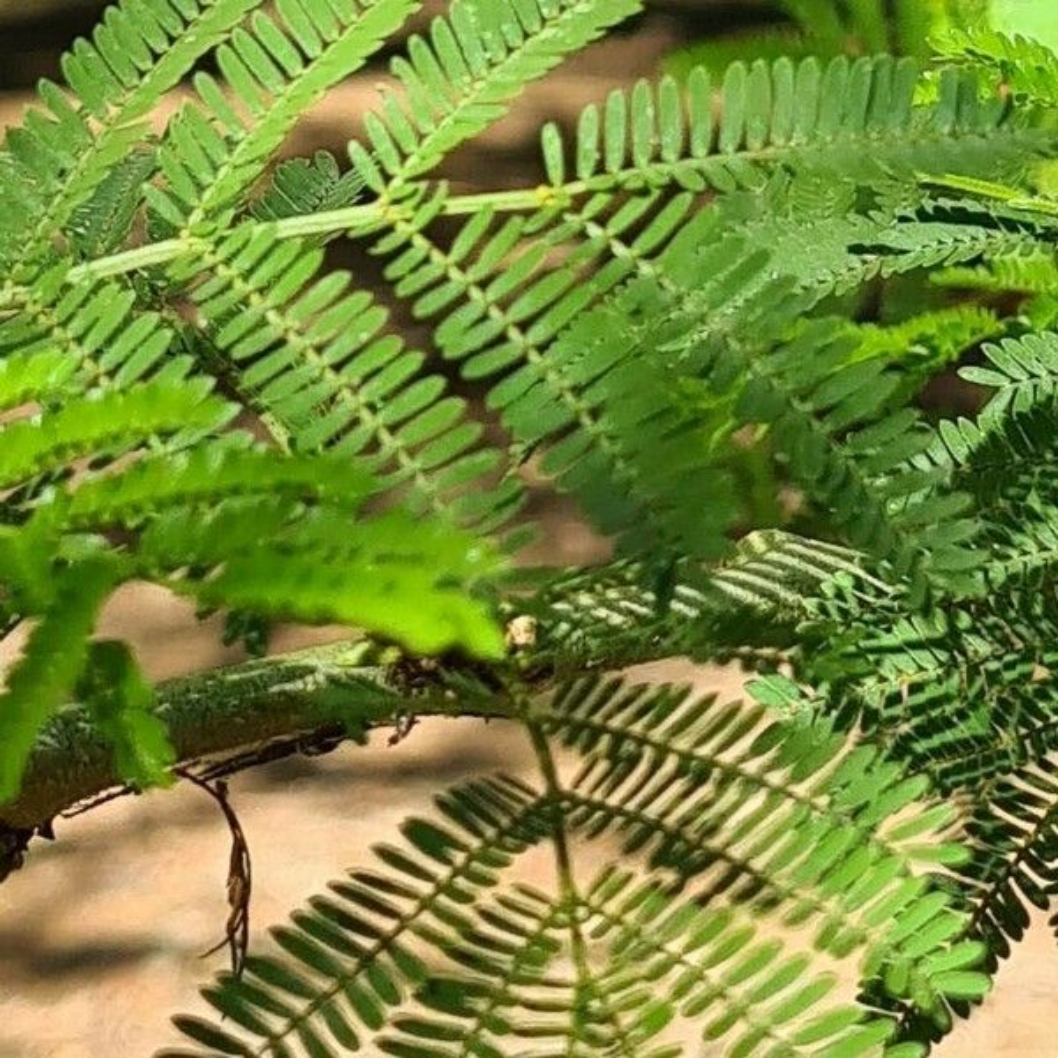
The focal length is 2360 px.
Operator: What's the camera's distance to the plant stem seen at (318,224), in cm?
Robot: I'd say 16.6cm.
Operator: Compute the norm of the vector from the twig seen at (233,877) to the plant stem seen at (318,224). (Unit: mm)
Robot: It's about 73mm.
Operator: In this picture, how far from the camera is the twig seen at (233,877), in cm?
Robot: It's 21.5cm away.
